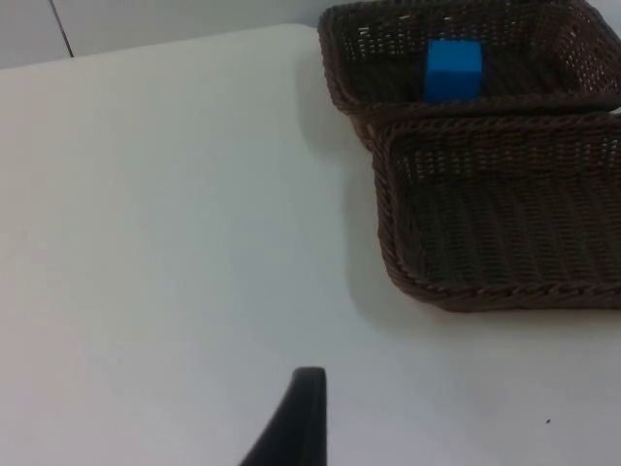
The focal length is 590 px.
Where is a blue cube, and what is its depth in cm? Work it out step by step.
Position in the image: (453, 60)
Endpoints: (426, 71), (480, 72)
Size in the image = √((480 − 426)² + (72 − 71)²) = 54 px
Physical size ≈ 5.0 cm
Depth = focal length × physical size / size in the image = 590 × 5.0 / 54 = 54.6 cm
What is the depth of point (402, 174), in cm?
52.4
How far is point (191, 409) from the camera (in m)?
0.419
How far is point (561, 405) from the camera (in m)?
0.416
